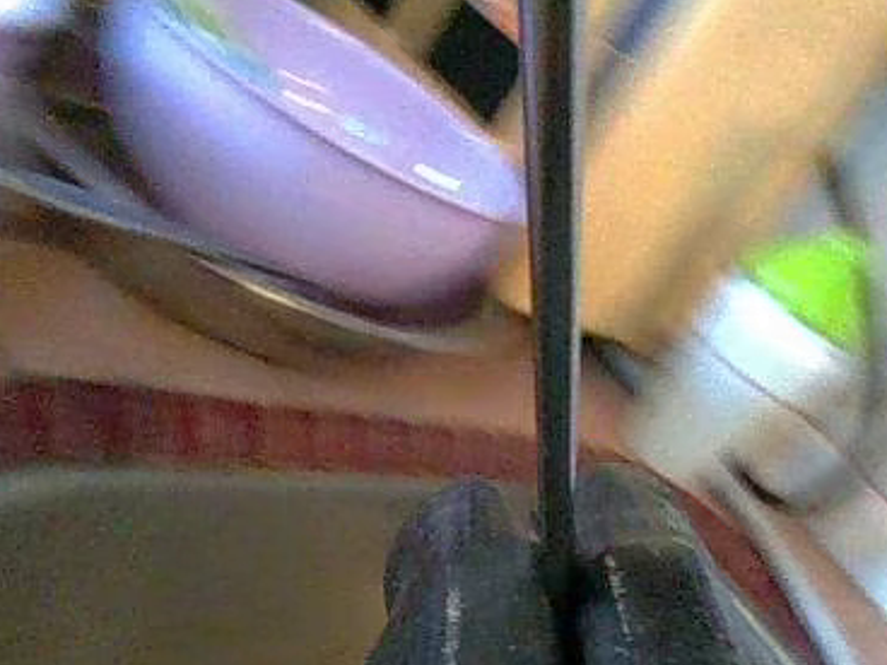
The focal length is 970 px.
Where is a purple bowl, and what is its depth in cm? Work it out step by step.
Position in the image: (319, 162)
Endpoints: (104, 28), (490, 266)
Span in pixels = √((490 - 104)² + (266 - 28)²) = 453 px
Real span ≈ 13.2 cm
Depth = focal length × real span / span in pixels = 970 × 13.2 / 453 = 28.3 cm
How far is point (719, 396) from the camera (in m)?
0.374
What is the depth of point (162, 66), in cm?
26.3
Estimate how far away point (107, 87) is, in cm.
28.4
